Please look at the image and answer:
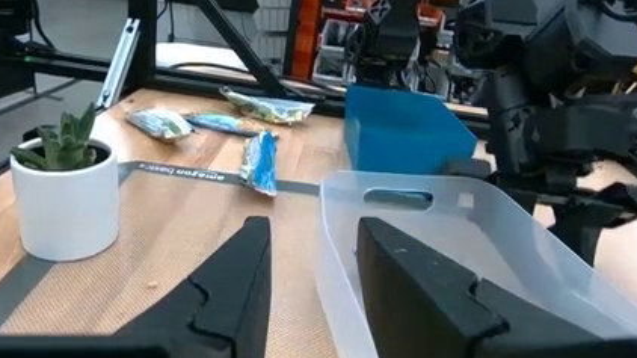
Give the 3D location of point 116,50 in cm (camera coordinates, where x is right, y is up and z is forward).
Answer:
(-29.4, 18.7, 67.8)

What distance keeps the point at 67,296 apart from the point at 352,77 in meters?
0.525

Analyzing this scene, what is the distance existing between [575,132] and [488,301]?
352 millimetres

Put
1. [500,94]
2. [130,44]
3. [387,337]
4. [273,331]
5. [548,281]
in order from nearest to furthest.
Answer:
[387,337] < [273,331] < [548,281] < [500,94] < [130,44]

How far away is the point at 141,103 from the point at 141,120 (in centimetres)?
9.5

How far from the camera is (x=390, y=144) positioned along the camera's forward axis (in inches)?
20.62

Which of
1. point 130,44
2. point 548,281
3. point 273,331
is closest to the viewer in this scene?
point 273,331

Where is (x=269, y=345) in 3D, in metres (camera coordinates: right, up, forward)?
(-0.032, -0.103, 0.311)

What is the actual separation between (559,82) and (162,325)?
0.419 meters

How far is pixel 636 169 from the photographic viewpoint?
2.283 feet

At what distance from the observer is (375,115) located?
0.677 metres

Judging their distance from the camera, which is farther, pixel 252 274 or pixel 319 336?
pixel 319 336

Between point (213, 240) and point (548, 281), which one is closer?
point (548, 281)

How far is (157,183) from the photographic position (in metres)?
0.475

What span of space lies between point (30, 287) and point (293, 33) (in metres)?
2.304

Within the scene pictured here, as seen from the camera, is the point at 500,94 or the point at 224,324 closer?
the point at 224,324

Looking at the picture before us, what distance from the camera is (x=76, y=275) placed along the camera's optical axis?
0.333m

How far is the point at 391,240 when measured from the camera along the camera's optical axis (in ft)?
0.311

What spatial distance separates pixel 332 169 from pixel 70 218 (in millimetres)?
303

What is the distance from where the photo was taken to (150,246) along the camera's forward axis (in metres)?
0.379

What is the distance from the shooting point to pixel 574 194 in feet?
1.365

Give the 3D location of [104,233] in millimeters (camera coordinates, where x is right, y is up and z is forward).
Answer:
(-164, -42, 362)

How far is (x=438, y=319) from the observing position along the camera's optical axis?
7.1 cm
